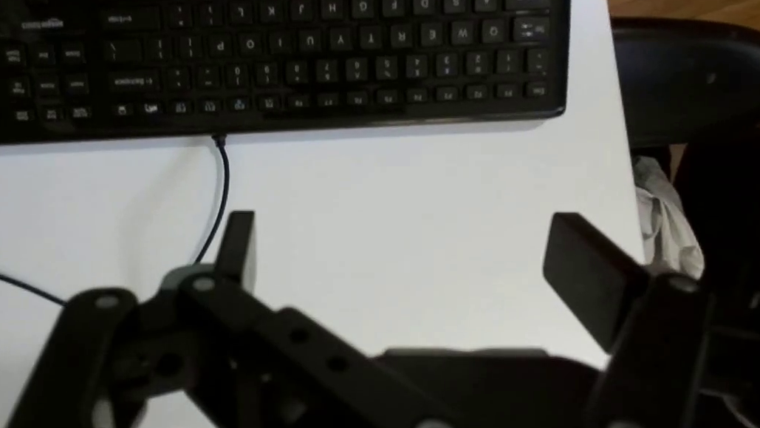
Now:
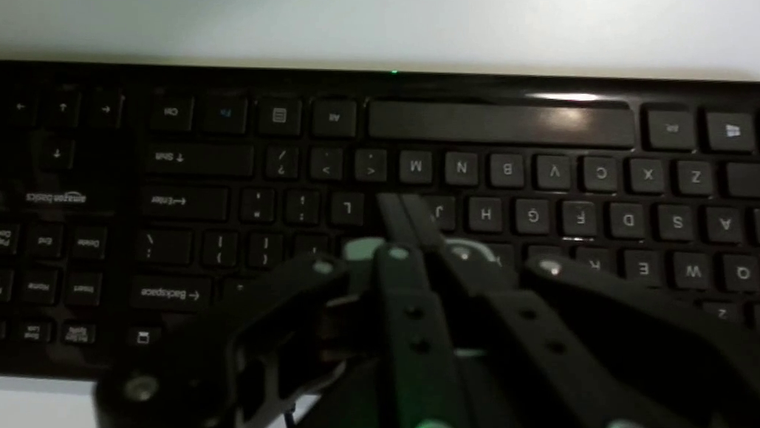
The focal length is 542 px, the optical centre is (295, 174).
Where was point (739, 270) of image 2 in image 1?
[491, 29]
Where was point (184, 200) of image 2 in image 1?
[130, 17]
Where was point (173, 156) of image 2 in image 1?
out of view
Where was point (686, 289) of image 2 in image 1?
[457, 45]
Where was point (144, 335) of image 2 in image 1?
[122, 109]
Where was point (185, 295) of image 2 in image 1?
[143, 81]
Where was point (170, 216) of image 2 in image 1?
[123, 30]
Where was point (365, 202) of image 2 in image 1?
[252, 7]
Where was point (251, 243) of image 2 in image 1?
[180, 43]
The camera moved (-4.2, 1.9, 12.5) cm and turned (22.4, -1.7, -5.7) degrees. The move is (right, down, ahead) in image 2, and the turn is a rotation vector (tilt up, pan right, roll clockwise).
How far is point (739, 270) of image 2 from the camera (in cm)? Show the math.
In image 1: (491, 29)
Lens distortion: small
With the camera's turn undone = (491, 29) rotated by (-22.4, 1.7, 5.7) degrees = (508, 265)
Parallax in x = 508 - 739 = -231 px
Pixels from centre = 508 - 295 = 213 px
Depth = (focal length * move right - pixels from centre * move ahead) / parallax = (542 * (-4.2) - 213 * 12.5) / (-231) = (-2276.4 - 2662.5) / (-231) = -4938.9 / (-231) = 21.4 cm
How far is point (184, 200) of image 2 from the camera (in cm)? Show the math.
In image 1: (130, 17)
Lens distortion: small
With the camera's turn undone = (130, 17) rotated by (-22.4, 1.7, 5.7) degrees = (159, 219)
Parallax in x = 159 - 184 = -25 px
Pixels from centre = 159 - 295 = -136 px
Depth = (focal length * move right - pixels from centre * move ahead) / parallax = (542 * (-4.2) - (-136) * 12.5) / (-25) = (-2276.4 - (-1700)) / (-25) = -576.4 / (-25) = 23.1 cm
